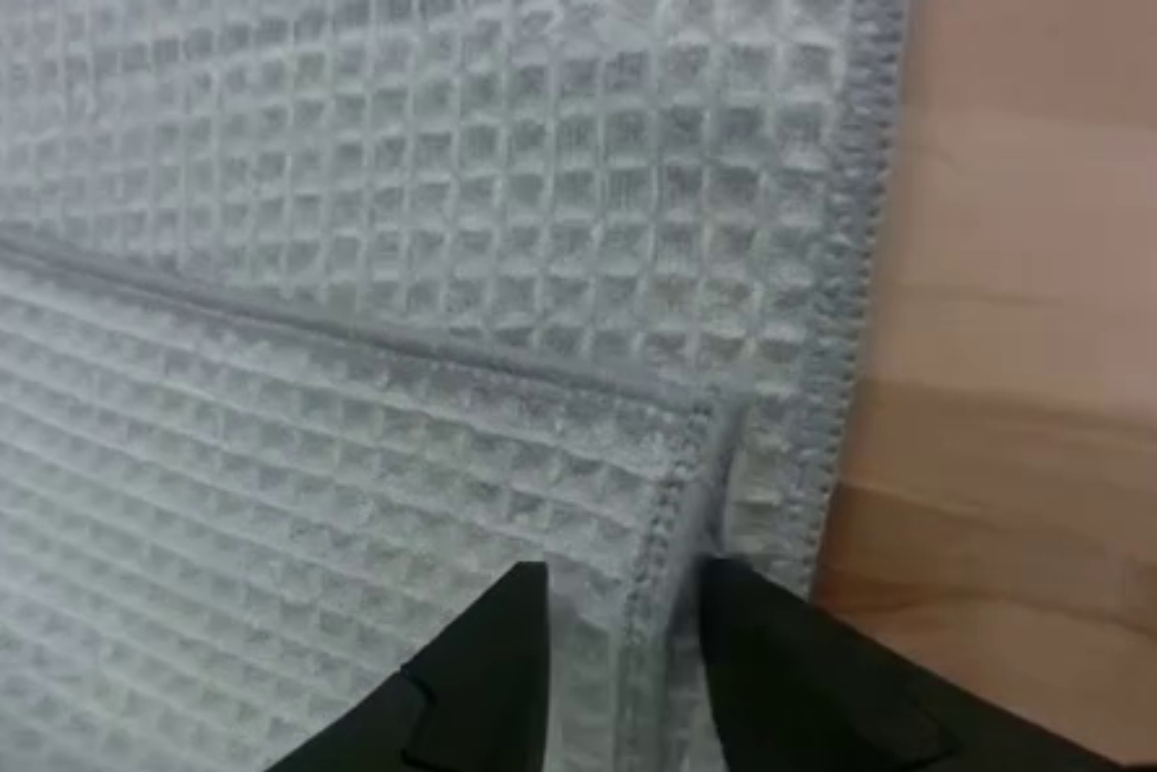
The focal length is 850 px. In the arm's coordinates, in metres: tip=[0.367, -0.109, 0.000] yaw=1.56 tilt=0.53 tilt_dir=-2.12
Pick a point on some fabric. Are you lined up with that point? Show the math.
Fabric: at (128, 508)
Spot straight below the gripper: (642, 609)
Error right in the picture ~ -0.092 m
Error up in the picture ~ 0.008 m
Picture right, in the arm's axes = (cos(yaw), sin(yaw)) = (cos(1.56), sin(1.56)) = (0.011, 1.000)
Picture up, in the arm's axes = (-sin(yaw), cos(yaw)) = (-1.000, 0.011)
Move = error right * picture right + error up * picture up = -0.092 * (0.011, 1.000) + 0.008 * (-1.000, 0.011) = (-0.009, -0.092) m
Goal = tip + move = (0.367, -0.109) + (-0.009, -0.092) = (0.358, -0.201) m
Length of the move = sqrt((-0.009)**2 + (-0.092)**2) = 0.092 m
Lined up (within 0.02 m)? 0.092 >= 0.02, so no
